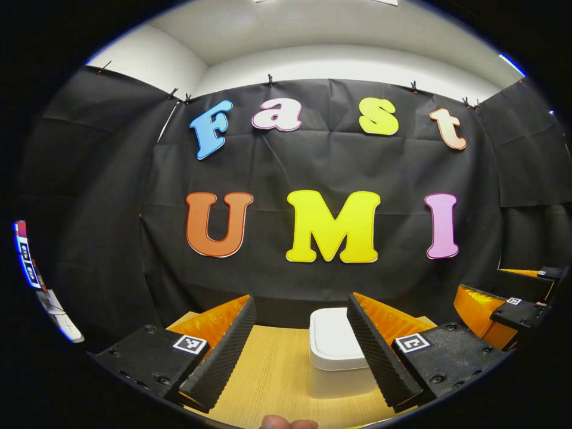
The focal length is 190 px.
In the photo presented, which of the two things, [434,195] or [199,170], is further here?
[199,170]

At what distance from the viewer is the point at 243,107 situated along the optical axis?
769mm

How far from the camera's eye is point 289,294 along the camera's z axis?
0.63 m

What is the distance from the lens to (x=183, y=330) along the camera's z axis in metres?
0.08

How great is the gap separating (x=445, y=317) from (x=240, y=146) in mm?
1212

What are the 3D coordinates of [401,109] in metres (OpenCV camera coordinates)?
(0.538, -0.588, 0.662)

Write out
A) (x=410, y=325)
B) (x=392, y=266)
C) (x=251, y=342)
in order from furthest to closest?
(x=392, y=266) > (x=251, y=342) > (x=410, y=325)

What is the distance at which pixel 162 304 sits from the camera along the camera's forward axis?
25.74 inches

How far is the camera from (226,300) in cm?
64.7

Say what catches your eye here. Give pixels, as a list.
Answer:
- white desktop garbage bin (335, 351)

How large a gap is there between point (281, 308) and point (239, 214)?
16.71 inches

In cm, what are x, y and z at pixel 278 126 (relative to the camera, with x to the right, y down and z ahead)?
(-4.0, -42.3, 73.2)

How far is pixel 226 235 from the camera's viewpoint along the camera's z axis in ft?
2.24

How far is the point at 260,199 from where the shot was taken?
69.1 cm

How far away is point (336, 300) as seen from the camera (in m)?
0.62

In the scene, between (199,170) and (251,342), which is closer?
(251,342)

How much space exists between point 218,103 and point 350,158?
740 mm

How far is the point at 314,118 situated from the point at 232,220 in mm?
586
